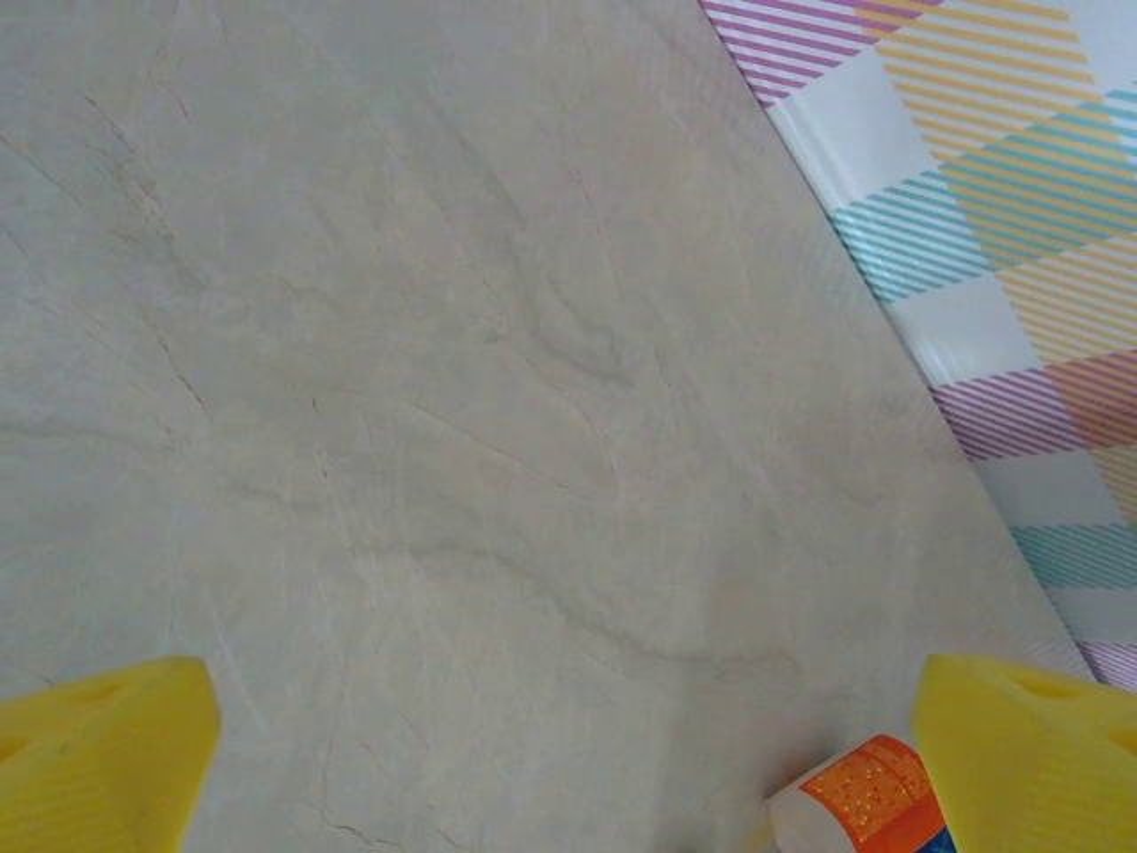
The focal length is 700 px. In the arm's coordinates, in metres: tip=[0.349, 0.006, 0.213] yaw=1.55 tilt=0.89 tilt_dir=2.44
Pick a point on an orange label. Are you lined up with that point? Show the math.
Orange label: pixel (874, 789)
Where the gripper would land if lowered vertically: (222, 618)
Gap right in the picture ≈ 0.313 m
Gap up in the picture ≈ -0.101 m
Picture right, in the arm's axes = (cos(yaw), sin(yaw)) = (cos(1.55), sin(1.55)) = (0.021, 1.000)
Picture up, in the arm's axes = (-sin(yaw), cos(yaw)) = (-1.000, 0.021)
Move = gap right × picture right + gap up × picture up = 0.313 × (0.021, 1.000) + (-0.101) × (-1.000, 0.021) = (0.108, 0.311) m
New position = tip + move = (0.349, 0.006) + (0.108, 0.311) = (0.457, 0.317) m
Length of the move = √(0.108² + 0.311²) = 0.329 m
Lined up (within 0.02 m)? 0.329 ≥ 0.02, so no
